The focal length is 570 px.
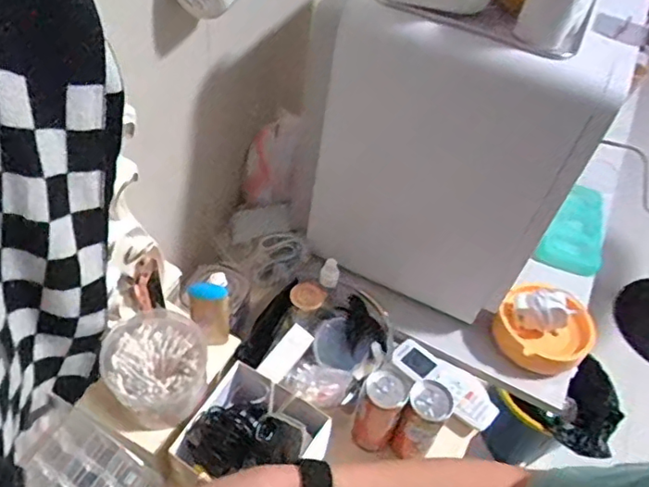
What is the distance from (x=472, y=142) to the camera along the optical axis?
73.1cm

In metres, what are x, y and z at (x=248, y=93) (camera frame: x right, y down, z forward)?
(-0.122, -0.240, 0.908)

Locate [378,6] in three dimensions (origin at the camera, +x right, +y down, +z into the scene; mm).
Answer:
(59, -261, 633)

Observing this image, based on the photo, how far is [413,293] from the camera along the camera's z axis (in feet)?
2.97

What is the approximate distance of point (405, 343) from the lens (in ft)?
2.79

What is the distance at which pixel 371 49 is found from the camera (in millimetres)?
668

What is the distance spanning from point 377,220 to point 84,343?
18.40 inches

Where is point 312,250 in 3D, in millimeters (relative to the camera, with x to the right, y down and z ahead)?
(-20, 11, 910)

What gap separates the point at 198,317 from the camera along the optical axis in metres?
0.71

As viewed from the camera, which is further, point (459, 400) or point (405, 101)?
point (459, 400)

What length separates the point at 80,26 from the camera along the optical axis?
38.3 centimetres

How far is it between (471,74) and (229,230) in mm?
459

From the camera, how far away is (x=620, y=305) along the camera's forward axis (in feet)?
6.23

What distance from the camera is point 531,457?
4.412 ft

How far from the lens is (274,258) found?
87.6 cm

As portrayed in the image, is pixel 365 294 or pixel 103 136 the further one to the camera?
pixel 365 294

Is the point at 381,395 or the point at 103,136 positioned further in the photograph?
the point at 381,395

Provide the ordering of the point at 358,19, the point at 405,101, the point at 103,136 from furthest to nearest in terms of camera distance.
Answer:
1. the point at 405,101
2. the point at 358,19
3. the point at 103,136

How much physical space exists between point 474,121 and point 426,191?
13.7 centimetres

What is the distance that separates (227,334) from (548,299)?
460mm

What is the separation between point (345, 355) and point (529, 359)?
0.877ft

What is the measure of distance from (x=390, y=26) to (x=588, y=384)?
1.04 metres

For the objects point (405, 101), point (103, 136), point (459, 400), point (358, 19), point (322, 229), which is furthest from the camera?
point (322, 229)
